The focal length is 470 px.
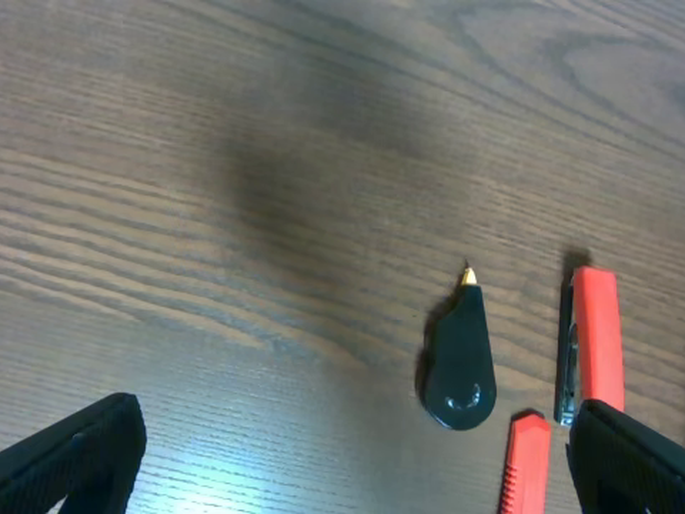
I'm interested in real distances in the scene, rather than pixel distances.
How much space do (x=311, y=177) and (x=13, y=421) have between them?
220 millimetres

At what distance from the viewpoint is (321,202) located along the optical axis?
0.30 m

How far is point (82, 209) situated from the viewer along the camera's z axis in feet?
0.92

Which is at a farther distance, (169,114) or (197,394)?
(169,114)

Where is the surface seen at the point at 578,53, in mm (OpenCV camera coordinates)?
(180, -155, 346)

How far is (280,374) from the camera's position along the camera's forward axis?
280 millimetres

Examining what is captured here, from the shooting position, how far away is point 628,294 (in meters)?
0.32

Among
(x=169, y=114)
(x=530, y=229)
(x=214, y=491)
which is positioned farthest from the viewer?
(x=530, y=229)

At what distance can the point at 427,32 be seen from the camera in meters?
0.33

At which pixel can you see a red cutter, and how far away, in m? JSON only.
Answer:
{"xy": [525, 469], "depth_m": 0.282}

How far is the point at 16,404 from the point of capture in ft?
0.85

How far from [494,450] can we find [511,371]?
0.05m

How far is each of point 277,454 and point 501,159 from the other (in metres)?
0.24

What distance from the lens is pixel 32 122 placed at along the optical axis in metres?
0.28

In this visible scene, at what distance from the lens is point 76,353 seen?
0.874 feet

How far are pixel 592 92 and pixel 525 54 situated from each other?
5.9 centimetres

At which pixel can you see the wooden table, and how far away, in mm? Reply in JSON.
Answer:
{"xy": [180, 170], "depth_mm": 291}

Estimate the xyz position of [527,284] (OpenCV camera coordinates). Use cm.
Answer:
(12.5, 1.9, 31.0)

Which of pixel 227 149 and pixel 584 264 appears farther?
pixel 584 264
